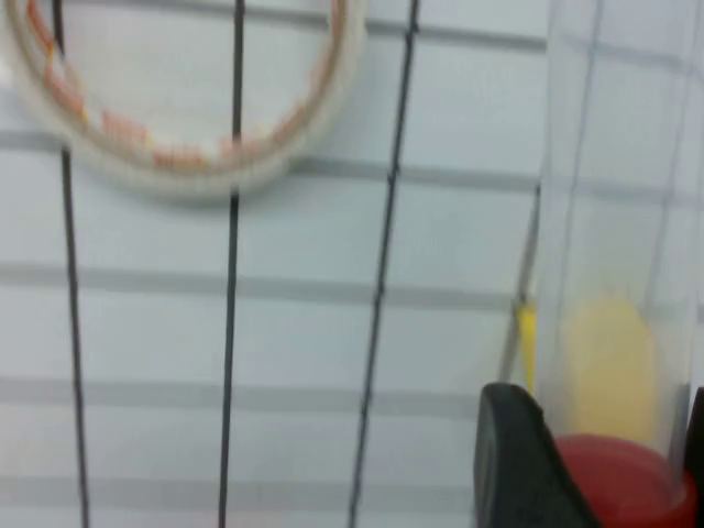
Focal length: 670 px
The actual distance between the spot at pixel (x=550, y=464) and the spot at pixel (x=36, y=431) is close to 195 mm.
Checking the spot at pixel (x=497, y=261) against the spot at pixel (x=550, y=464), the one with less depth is the spot at pixel (x=550, y=464).
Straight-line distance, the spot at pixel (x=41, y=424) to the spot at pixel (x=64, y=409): 10 mm.
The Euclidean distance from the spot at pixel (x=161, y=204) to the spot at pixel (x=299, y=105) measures 52 mm.
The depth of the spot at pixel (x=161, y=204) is 202 mm.
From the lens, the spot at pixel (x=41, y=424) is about 226 mm away.
